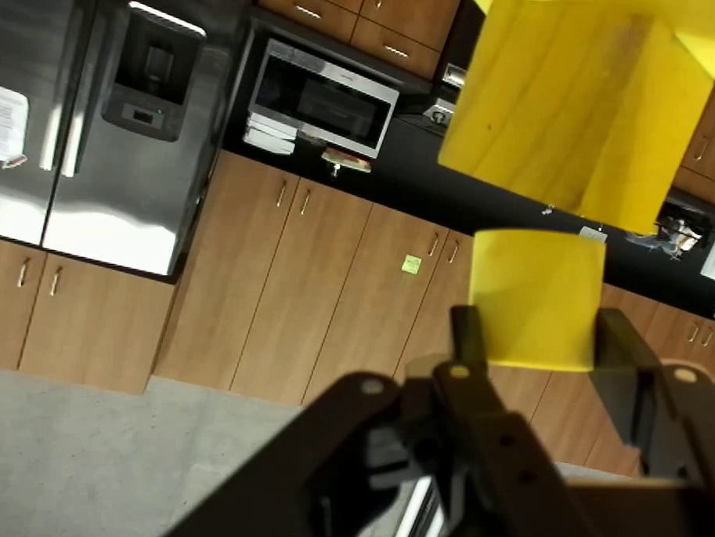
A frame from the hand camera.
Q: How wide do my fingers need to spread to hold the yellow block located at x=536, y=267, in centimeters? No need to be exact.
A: 4 centimeters.
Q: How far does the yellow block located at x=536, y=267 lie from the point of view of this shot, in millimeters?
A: 155 millimeters.
